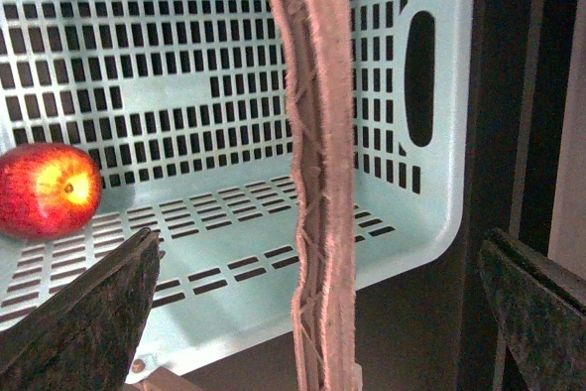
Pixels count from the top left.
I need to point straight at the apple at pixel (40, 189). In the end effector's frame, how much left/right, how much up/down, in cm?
You'd move 18.1 cm to the left and 9.0 cm down.

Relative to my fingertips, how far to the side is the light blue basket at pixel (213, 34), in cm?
Close to 7.5 cm to the left.

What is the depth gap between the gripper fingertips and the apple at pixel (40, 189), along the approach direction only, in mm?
Looks like 154 mm.

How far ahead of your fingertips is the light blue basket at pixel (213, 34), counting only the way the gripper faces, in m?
It's 0.314 m.

